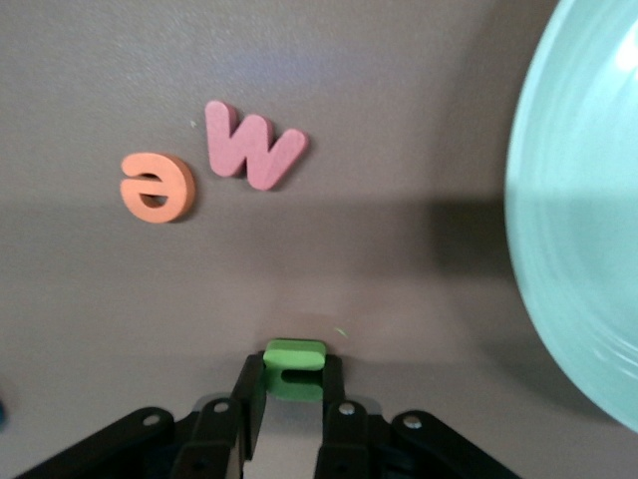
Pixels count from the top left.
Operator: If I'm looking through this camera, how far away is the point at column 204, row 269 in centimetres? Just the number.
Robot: 15.3
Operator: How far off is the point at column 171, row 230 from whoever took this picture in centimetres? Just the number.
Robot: 15.1
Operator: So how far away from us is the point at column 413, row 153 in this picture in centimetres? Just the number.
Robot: 13.5
